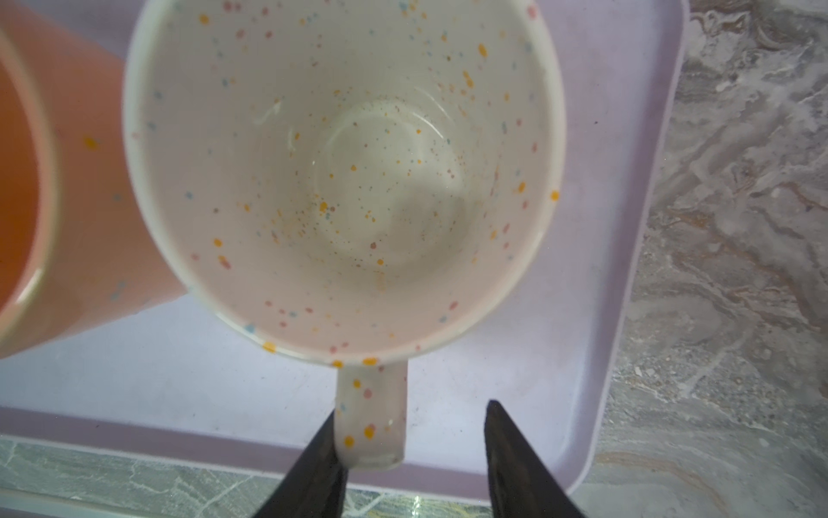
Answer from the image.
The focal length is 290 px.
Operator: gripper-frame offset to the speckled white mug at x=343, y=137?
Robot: The fingertips need to go 3.5 cm left, 7.2 cm up and 8.5 cm forward.
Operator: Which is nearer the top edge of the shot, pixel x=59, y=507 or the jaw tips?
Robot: The jaw tips are closer to the top edge than pixel x=59, y=507.
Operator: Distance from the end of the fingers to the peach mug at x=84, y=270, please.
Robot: Close to 9.5 cm.
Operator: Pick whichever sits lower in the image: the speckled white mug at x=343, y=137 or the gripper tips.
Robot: The gripper tips are lower in the image.
